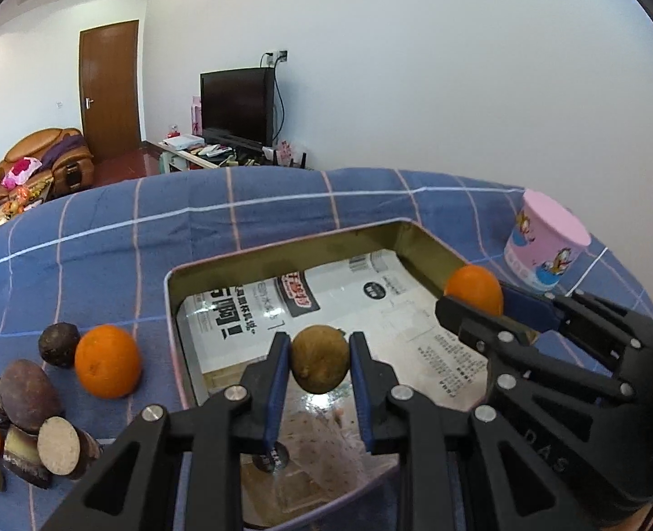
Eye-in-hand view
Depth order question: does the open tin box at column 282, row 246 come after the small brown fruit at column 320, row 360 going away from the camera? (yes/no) yes
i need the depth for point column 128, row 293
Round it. 7 inches
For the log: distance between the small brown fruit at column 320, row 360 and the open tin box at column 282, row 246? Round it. 4 inches
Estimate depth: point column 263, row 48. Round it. 49 inches
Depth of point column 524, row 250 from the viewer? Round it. 10 inches
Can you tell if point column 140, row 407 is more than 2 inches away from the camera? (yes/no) yes
